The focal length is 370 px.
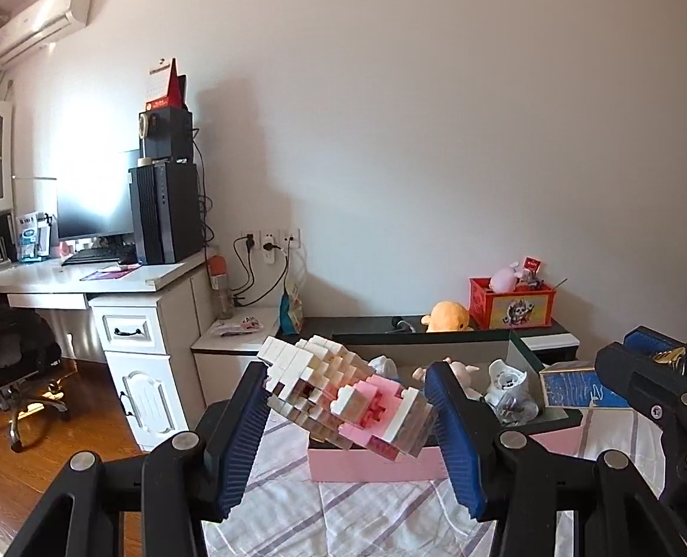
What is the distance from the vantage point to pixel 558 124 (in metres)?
1.366

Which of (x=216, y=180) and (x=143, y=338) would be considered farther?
(x=216, y=180)

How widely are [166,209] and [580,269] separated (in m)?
1.837

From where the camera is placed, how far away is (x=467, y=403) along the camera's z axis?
0.308 ft

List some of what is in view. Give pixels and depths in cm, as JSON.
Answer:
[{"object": "brick model", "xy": [347, 401], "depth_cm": 8.9}]

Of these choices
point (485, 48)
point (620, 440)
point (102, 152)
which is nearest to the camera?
point (620, 440)

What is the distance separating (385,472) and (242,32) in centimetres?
170.9

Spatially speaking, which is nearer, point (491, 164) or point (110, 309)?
point (110, 309)

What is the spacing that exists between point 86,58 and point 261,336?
1776 millimetres

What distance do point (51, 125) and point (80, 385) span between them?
4.948 feet

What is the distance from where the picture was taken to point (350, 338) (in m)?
0.536

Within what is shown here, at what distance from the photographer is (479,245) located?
4.967 ft

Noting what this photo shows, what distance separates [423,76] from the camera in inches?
53.21

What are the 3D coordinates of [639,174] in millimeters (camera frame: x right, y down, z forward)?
(1553, -540, 1386)

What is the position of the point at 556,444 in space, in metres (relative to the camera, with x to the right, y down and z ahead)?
(0.222, 0.174, 0.304)

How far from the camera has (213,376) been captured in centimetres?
128.0

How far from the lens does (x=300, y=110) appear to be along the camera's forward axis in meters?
1.405

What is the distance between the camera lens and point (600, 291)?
5.062 feet
